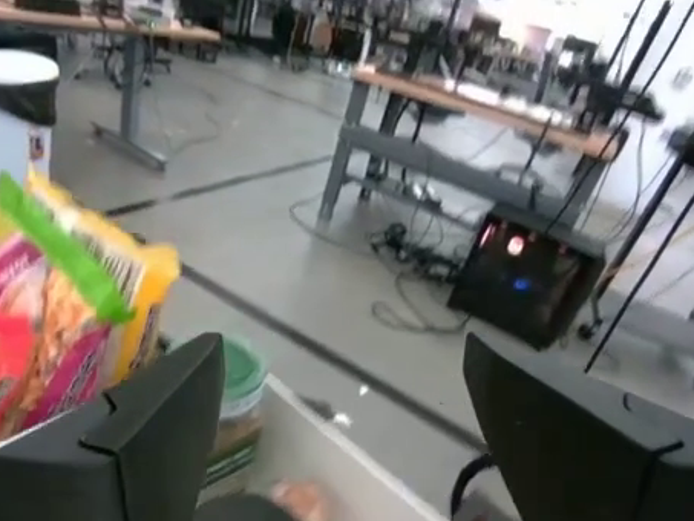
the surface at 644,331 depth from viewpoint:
2.47 m
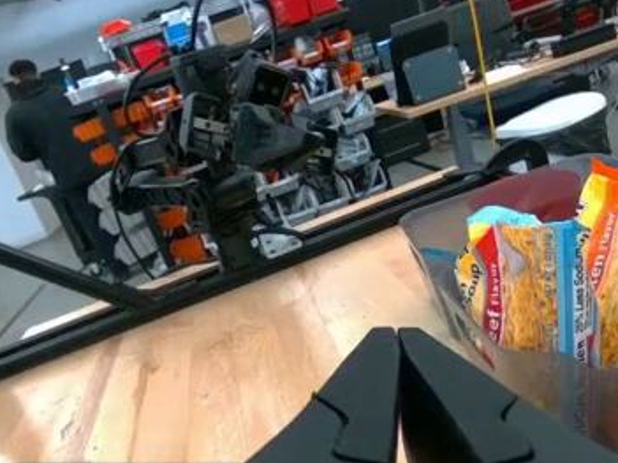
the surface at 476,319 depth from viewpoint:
0.33 m
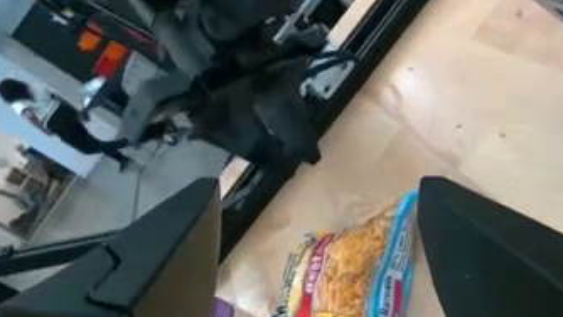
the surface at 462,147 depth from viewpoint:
0.40 m
